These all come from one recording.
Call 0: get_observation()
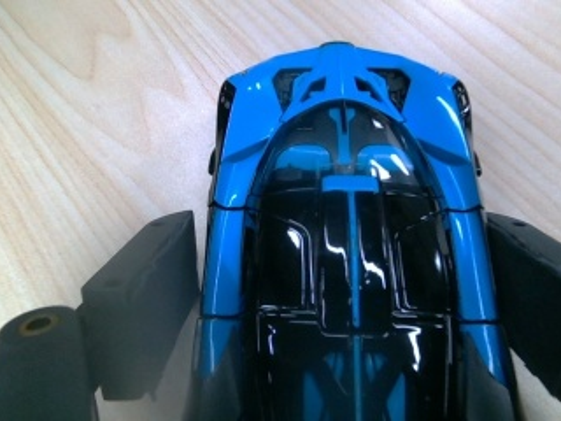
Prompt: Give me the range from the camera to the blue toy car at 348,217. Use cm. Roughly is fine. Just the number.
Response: 7

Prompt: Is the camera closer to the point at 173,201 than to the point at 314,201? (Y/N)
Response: N

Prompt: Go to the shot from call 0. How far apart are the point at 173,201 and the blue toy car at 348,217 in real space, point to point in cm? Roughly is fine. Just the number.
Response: 7

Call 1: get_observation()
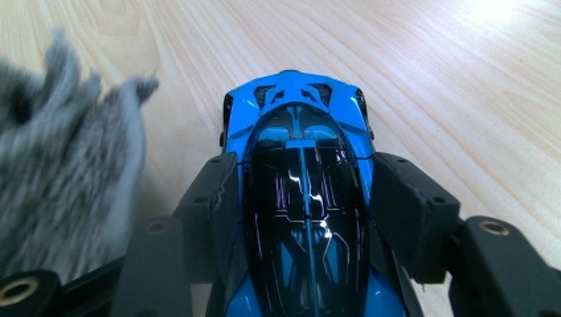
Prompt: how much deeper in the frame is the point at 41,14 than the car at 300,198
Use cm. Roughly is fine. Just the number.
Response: 14

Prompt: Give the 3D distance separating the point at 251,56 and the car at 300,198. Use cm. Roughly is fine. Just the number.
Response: 13

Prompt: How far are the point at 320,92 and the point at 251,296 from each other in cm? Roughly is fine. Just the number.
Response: 9

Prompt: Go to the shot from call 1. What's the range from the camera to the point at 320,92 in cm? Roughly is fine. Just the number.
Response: 13

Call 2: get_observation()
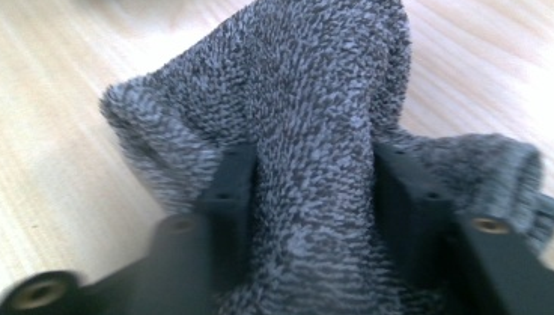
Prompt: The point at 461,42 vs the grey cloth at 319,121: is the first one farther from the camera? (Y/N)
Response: Y

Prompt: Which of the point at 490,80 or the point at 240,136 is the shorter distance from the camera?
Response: point at 240,136

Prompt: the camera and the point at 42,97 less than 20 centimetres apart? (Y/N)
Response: Y

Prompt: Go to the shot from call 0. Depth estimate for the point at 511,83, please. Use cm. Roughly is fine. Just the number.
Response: 13

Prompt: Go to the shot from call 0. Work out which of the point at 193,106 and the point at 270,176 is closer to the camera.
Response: point at 270,176

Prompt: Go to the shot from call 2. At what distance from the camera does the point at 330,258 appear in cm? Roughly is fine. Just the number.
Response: 7

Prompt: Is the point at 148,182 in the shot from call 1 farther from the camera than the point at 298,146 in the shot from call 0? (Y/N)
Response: Y

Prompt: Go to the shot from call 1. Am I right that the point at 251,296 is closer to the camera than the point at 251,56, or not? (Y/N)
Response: Y

